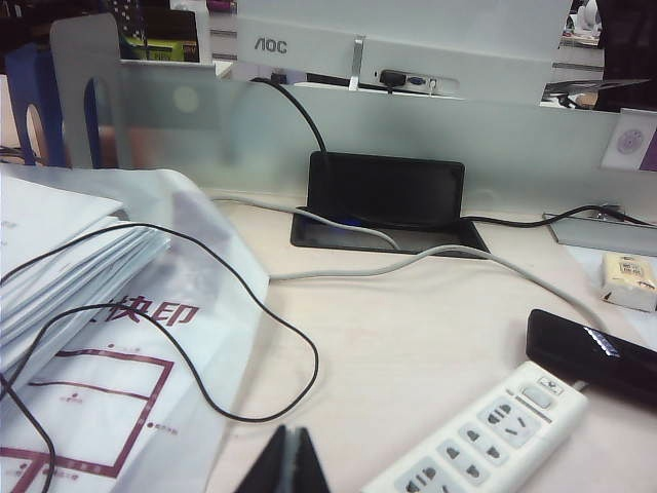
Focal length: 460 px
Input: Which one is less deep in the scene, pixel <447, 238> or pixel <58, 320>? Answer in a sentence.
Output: Pixel <58, 320> is closest.
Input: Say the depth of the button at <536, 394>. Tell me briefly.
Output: Approximately 364 mm.
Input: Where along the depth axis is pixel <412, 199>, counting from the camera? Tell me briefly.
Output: About 679 mm.
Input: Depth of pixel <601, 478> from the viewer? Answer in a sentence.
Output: The camera is 346 mm from pixel <601, 478>.
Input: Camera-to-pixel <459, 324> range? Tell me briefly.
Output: About 487 mm from the camera.
